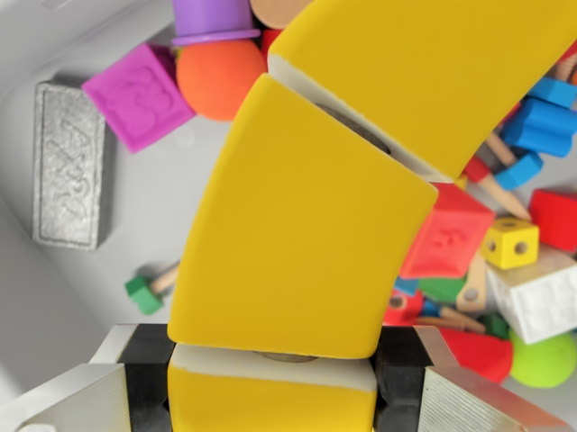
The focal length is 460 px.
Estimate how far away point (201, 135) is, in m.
0.371
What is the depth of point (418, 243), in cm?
30.0
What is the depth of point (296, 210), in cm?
7.9
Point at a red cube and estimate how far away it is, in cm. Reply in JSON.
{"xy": [452, 234], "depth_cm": 30.7}
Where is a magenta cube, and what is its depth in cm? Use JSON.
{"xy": [135, 94], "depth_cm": 31.2}
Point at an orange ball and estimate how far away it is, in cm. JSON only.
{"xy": [217, 72], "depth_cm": 28.7}
